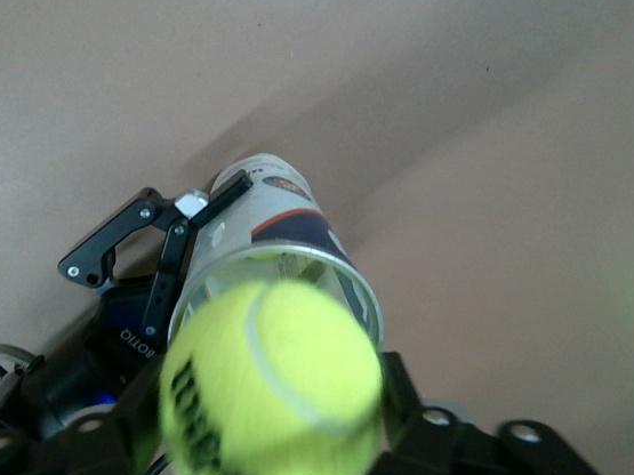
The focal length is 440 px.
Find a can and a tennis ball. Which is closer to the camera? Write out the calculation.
Can: pixel (270, 227), depth ≈ 18.0 cm
Tennis ball: pixel (270, 384), depth ≈ 11.4 cm
Comparison: 11.4 < 18.0
Closer: tennis ball
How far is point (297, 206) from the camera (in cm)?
20.9
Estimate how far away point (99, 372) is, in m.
0.228
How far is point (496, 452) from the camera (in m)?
0.101
